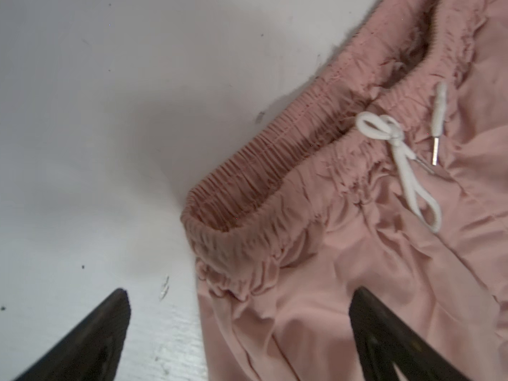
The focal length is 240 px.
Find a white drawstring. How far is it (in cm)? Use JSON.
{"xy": [381, 127], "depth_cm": 13.9}
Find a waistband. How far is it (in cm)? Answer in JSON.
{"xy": [272, 215], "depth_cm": 12.0}
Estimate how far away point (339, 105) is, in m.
0.153
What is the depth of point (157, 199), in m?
0.132
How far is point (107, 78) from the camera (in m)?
0.125
